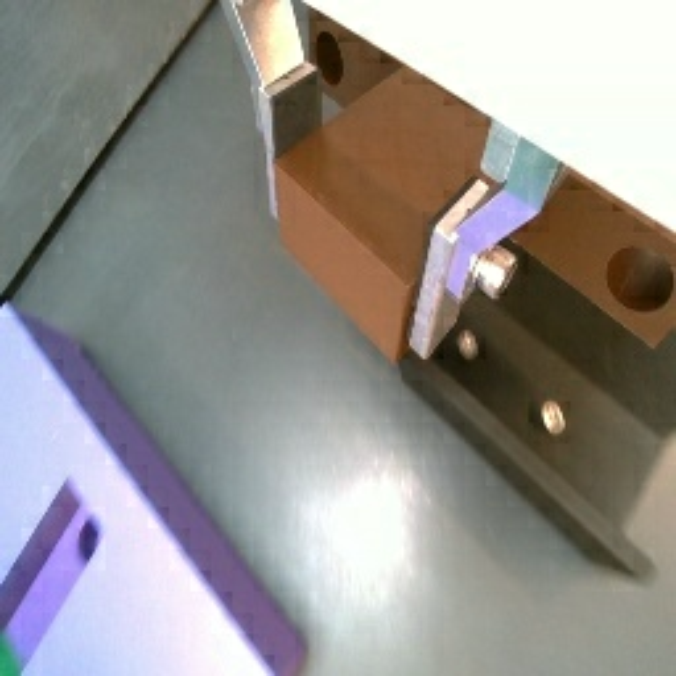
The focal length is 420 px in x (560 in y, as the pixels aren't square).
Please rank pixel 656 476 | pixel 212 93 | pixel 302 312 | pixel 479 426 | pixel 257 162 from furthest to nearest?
pixel 212 93
pixel 257 162
pixel 302 312
pixel 656 476
pixel 479 426

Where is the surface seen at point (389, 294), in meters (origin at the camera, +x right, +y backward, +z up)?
(0.019, -0.132, 0.011)

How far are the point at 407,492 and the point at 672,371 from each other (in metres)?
0.14

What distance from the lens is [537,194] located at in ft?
0.33

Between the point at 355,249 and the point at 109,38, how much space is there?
0.969 ft

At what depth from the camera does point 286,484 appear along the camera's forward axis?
24.4cm

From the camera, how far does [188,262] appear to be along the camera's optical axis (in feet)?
0.97

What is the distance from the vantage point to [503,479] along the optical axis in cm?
22.0

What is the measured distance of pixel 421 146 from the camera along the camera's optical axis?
0.16 metres

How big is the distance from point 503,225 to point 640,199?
44 millimetres

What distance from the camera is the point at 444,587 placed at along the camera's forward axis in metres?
0.21

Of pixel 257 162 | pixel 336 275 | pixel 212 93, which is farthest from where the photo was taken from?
pixel 212 93

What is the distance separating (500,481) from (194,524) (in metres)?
0.17

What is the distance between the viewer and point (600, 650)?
0.19 m

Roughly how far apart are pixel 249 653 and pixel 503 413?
0.15 meters

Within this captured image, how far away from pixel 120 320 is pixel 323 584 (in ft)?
0.65

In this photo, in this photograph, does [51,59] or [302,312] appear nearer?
[302,312]

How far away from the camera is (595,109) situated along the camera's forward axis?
0.195 ft

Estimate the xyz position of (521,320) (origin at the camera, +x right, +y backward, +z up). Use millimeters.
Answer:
(107, -230, 8)

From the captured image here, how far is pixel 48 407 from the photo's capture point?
0.23m

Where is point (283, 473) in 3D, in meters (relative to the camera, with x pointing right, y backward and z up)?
(-0.027, -0.245, -0.059)

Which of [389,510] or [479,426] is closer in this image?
[479,426]

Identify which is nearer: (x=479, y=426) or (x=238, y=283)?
(x=479, y=426)
